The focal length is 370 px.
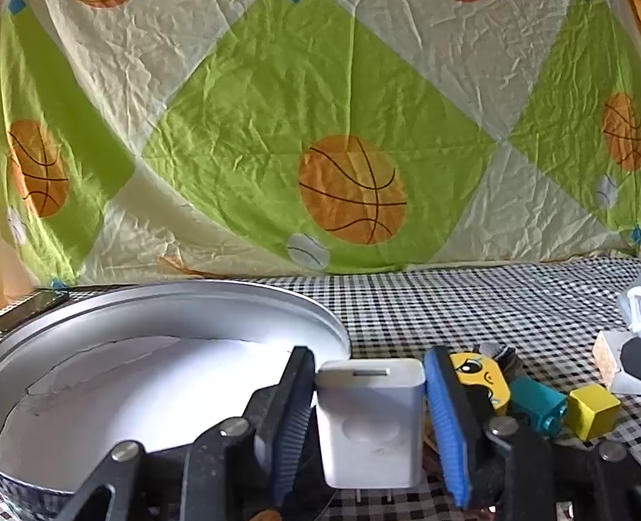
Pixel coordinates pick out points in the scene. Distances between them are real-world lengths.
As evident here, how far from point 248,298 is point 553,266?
0.500 meters

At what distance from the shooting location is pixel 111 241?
51.0 cm

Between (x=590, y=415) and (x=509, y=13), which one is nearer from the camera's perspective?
(x=590, y=415)

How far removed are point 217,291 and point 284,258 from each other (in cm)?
22.7

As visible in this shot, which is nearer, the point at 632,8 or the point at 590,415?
the point at 590,415

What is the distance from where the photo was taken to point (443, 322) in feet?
1.248

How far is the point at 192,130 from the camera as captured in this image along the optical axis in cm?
47.1

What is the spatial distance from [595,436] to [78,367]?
40.9 cm

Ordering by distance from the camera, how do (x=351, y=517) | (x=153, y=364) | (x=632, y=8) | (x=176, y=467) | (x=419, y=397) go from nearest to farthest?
(x=176, y=467) < (x=419, y=397) < (x=351, y=517) < (x=153, y=364) < (x=632, y=8)

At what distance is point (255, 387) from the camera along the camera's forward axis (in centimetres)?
26.9

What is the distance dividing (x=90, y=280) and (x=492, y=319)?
22.50 inches

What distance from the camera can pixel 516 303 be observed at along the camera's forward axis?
1.356 feet

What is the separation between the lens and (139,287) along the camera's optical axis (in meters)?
0.326

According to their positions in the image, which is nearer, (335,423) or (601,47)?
(335,423)

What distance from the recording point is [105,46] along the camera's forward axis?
0.421m

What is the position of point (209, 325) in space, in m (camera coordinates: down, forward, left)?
(0.062, 0.342, 0.107)

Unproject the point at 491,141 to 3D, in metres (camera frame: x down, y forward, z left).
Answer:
(-0.184, 0.504, -0.258)

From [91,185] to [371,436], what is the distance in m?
0.552

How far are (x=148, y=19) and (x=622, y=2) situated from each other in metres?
0.901

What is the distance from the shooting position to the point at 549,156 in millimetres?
513

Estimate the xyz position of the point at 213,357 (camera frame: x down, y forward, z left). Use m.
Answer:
(0.085, 0.315, 0.097)

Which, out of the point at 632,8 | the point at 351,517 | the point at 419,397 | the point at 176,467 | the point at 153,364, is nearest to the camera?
the point at 176,467

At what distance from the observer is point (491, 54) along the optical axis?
46.9cm
